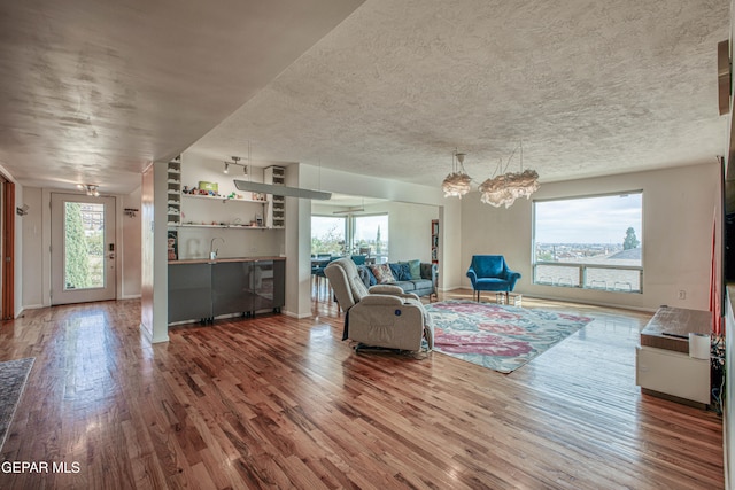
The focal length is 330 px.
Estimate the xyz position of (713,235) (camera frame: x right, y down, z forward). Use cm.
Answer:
(496, -13, 475)

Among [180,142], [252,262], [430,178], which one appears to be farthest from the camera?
[430,178]

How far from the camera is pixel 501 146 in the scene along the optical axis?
4.55 meters

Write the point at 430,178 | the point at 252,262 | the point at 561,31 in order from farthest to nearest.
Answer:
the point at 430,178, the point at 252,262, the point at 561,31

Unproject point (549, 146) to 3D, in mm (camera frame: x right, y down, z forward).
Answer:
(2507, -1360, 4570)

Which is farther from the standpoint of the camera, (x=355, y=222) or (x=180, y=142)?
(x=355, y=222)

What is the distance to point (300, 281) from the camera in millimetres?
5574

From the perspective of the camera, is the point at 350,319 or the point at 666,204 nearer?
the point at 350,319

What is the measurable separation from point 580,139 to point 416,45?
10.5 ft

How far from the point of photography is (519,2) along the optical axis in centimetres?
182

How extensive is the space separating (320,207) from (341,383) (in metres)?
9.36

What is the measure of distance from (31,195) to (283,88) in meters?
6.43

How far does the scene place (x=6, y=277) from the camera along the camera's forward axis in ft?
17.4

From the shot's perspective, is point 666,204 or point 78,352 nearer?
point 78,352

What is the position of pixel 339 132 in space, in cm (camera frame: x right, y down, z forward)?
(-34, -137, 403)

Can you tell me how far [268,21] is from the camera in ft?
4.65

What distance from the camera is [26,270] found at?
6.12 meters

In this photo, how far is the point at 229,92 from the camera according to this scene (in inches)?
83.4

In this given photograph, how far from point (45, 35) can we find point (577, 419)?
12.6ft

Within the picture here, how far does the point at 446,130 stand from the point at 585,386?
2.98 m

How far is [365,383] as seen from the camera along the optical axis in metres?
3.03

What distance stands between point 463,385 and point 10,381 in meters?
4.08

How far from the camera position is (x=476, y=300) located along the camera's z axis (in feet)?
23.5
